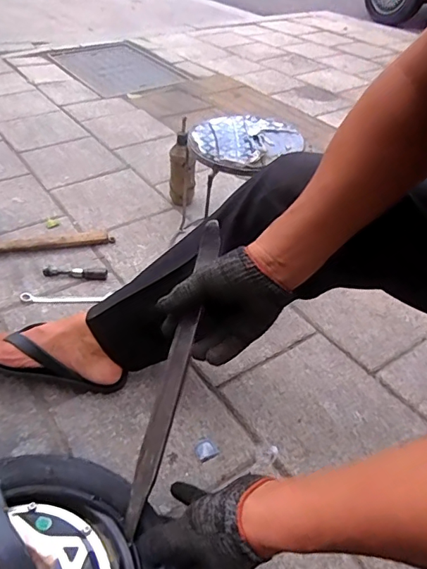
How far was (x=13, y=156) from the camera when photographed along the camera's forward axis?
4.336 feet

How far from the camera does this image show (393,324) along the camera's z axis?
3.037 ft

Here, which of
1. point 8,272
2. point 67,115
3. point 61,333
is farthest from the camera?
point 67,115

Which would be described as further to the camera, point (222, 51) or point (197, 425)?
point (222, 51)

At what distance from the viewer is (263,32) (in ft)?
8.136

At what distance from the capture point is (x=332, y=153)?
1.534 ft

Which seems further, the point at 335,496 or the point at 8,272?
the point at 8,272

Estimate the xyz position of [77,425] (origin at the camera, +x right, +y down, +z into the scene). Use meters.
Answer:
(-0.213, 0.219, 0.725)

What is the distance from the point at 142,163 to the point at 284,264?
0.950 m

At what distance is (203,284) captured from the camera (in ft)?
1.775

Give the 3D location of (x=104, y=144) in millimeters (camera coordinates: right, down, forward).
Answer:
(-341, -439, 1431)

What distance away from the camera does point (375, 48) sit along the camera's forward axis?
238.0cm

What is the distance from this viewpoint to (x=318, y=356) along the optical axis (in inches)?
33.69

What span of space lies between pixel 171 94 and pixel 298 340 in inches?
51.24

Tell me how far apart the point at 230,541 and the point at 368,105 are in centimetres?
40.3

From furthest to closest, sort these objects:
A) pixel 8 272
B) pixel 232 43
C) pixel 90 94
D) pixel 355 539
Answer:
1. pixel 232 43
2. pixel 90 94
3. pixel 8 272
4. pixel 355 539

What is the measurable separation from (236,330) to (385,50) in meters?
2.337

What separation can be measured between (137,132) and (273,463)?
1.158 meters

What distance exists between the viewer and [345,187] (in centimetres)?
46.3

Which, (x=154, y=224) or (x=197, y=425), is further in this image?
(x=154, y=224)

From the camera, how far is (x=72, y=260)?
1.003 meters

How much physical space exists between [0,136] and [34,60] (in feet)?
2.460

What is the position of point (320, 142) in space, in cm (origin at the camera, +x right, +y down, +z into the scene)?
(34.8, -46.5, 154.1)
